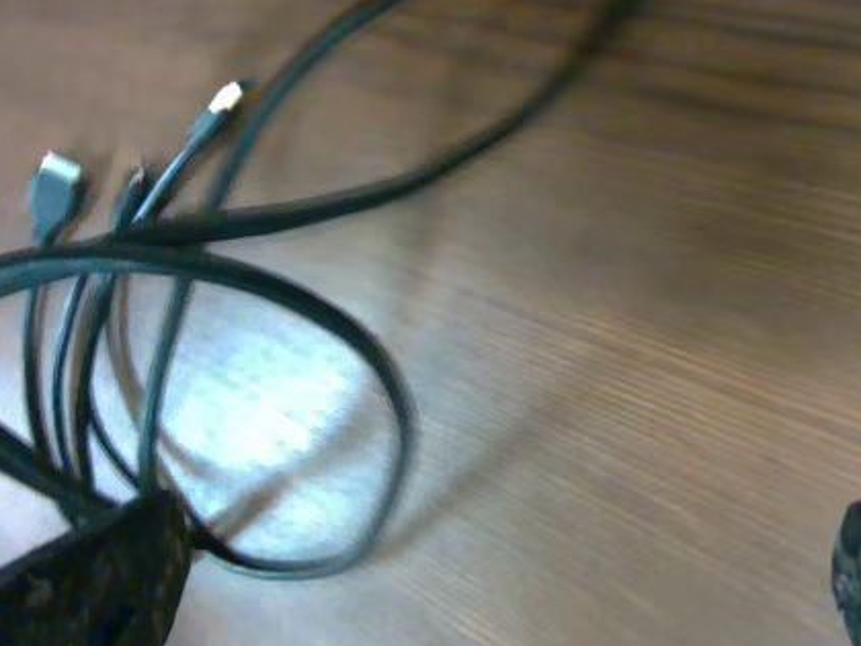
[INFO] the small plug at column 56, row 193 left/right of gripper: left
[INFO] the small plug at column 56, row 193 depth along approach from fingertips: 22.5 cm
